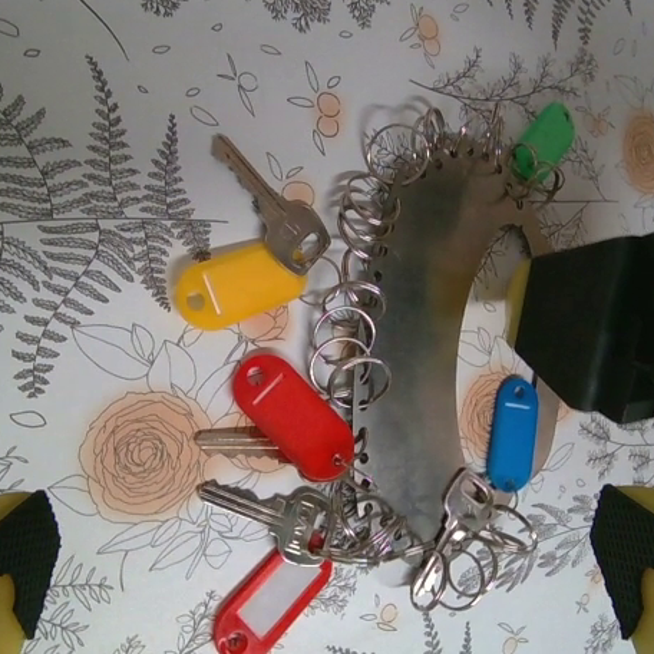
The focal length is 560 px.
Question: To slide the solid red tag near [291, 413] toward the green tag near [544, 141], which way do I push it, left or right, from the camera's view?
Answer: right

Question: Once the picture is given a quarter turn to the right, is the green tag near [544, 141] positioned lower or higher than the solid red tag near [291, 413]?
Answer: lower

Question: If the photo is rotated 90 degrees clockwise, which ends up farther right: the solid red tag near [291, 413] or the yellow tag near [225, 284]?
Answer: the yellow tag

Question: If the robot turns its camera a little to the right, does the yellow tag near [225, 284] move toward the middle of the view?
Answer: no

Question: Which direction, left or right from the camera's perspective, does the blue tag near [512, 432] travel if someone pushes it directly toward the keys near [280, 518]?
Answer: left

